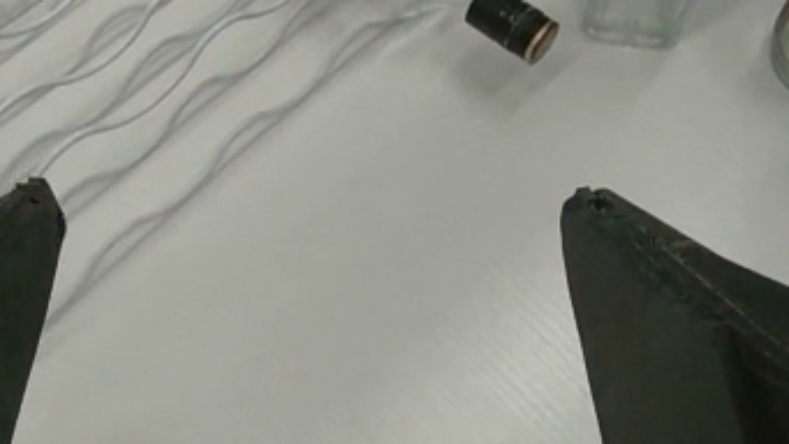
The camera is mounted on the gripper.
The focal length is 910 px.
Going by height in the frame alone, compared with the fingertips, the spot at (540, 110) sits higher.
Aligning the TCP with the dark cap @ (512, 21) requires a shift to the right.
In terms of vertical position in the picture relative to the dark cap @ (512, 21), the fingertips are further down.
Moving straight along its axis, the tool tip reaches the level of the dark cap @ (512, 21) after 27.8 cm.
